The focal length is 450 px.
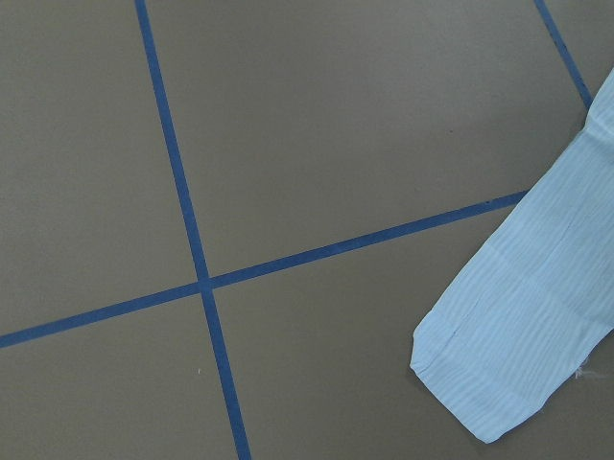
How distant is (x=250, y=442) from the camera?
0.355 metres

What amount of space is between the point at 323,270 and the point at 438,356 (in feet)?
0.393

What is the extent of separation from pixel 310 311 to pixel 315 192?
108 millimetres

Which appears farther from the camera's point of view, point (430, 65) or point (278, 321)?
point (430, 65)

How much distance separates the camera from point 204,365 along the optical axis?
36.9 cm

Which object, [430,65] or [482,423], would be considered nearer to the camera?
[482,423]

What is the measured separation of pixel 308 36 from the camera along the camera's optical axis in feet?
1.472

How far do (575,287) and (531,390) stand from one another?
0.098m

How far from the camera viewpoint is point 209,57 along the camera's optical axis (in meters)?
0.440

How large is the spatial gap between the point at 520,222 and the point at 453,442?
0.648 ft

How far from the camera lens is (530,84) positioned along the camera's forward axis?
440mm

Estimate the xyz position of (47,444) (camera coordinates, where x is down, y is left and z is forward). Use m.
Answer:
(0.168, 0.206, 0.352)

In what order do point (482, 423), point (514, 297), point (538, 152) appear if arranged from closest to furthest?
point (482, 423)
point (514, 297)
point (538, 152)

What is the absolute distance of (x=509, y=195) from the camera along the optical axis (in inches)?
16.19

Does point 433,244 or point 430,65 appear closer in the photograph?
point 433,244

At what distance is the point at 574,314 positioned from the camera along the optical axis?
38.1 centimetres

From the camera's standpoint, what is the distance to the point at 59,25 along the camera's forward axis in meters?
0.446

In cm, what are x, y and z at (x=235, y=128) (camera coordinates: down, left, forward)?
(-9.8, 6.8, 42.2)

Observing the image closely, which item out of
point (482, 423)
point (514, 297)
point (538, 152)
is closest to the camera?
point (482, 423)

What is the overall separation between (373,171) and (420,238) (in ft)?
0.247

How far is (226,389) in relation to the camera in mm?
365

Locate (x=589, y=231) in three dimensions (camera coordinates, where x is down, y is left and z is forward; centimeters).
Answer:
(-0.1, -25.4, 40.1)

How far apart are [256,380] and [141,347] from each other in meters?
0.100
